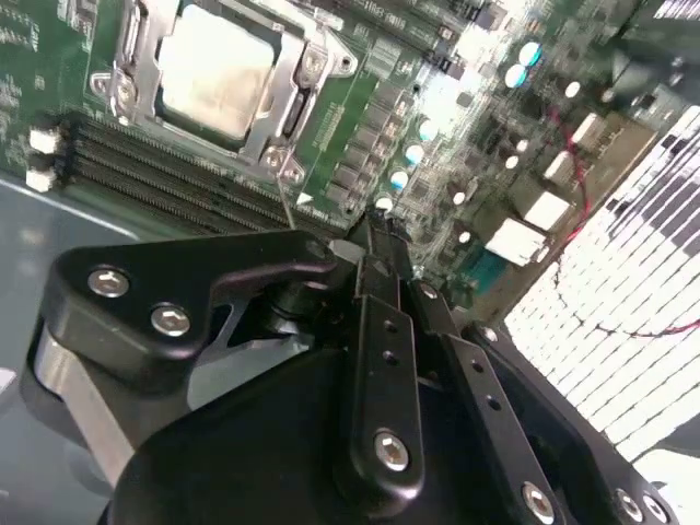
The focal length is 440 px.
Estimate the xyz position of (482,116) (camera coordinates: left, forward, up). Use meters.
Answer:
(-0.061, 0.194, 0.065)

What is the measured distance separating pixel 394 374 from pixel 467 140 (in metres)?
0.15

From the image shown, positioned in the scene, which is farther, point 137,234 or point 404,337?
point 137,234

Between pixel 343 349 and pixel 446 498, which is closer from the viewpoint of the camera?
pixel 446 498

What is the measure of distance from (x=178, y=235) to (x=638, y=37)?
0.735 feet

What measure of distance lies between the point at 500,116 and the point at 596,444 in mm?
148

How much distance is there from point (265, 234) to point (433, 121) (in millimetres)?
117

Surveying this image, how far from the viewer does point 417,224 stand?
0.22m

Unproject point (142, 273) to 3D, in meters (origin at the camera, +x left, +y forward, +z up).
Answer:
(0.035, 0.075, -0.002)

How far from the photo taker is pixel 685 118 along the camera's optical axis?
15.8 centimetres

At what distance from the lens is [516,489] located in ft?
0.21

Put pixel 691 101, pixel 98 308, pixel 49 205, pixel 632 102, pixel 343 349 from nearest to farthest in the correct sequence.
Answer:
pixel 98 308 < pixel 343 349 < pixel 691 101 < pixel 632 102 < pixel 49 205

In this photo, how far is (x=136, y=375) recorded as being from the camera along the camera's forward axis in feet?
0.22

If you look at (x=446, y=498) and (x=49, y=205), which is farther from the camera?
(x=49, y=205)

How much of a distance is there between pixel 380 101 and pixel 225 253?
0.12 m

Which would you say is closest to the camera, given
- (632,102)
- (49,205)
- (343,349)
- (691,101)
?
(343,349)

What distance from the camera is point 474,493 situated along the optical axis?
0.07 m

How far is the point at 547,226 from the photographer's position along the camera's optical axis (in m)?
0.19

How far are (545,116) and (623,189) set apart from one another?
0.153 ft

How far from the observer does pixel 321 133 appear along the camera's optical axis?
200mm

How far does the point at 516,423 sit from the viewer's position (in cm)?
8.0

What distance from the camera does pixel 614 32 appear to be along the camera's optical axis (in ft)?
0.57

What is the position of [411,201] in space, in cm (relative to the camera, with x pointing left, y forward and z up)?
(-3.2, 21.7, 2.9)
